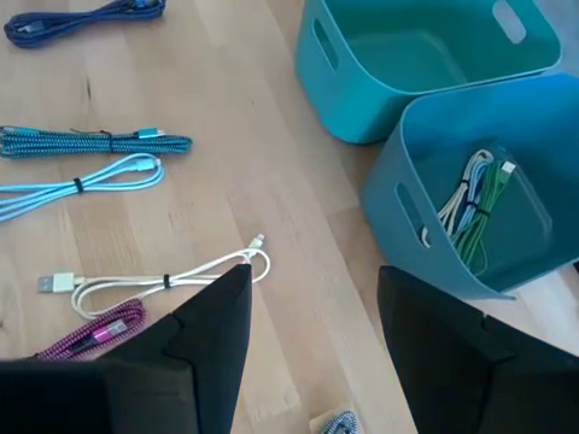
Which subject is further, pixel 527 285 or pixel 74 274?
pixel 527 285

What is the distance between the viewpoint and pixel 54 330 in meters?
0.30

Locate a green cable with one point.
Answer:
(481, 215)

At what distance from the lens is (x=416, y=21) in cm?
53.0

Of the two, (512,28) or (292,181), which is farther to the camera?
(512,28)

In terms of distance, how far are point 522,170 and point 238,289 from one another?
0.52m

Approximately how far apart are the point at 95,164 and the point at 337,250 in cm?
24.5

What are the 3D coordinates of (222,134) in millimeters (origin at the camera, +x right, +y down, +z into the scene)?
(-70, -87, 409)

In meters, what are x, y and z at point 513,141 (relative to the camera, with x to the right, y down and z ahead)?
(0.276, -0.093, 0.487)

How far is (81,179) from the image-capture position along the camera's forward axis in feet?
1.14

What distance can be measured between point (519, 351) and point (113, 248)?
33.3cm

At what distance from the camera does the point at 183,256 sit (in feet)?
1.15

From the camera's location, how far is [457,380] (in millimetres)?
69

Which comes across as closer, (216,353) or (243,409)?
(216,353)

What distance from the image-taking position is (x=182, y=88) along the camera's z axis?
41.6 centimetres

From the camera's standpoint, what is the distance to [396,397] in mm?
359

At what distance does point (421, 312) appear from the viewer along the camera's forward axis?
0.265ft

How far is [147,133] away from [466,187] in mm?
351
